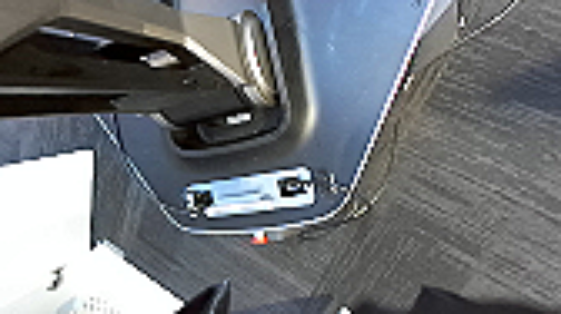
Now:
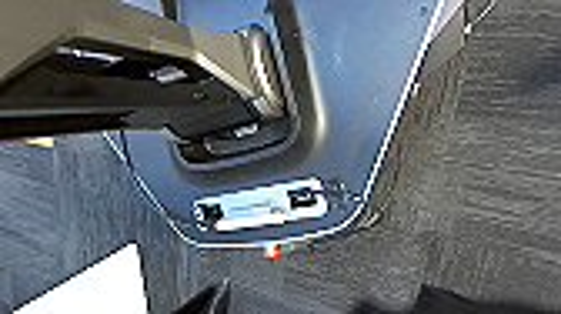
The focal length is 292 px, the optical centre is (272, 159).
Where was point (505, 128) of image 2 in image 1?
[462, 131]
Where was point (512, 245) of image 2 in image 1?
[431, 237]
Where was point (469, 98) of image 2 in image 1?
[439, 95]
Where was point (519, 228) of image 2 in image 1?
[442, 224]
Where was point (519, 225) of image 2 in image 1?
[443, 221]
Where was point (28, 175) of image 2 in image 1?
out of view
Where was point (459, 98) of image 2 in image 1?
[431, 91]
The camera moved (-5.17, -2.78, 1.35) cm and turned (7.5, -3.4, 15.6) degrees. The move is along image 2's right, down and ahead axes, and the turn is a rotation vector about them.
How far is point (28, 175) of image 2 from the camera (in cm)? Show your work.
Match in image 1: out of view, so can't triangulate
Depth ≈ 112.1 cm
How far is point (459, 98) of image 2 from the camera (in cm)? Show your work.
Match in image 1: (431, 91)
Lens distortion: small
Without the rotation = (431, 91) rotated by (-7.5, 3.4, -15.6) degrees = (429, 86)
Shift in x = 429 - 459 = -30 px
Pixels from centre = 429 - 272 = 157 px
Depth = (focal length · move right - pixels from centre · move ahead) / shift = (292 · (-5.17) - 157 · 1.35) / (-30) = (-1509.64 - 211.95) / (-30) = -1721.59 / (-30) = 57.4 cm
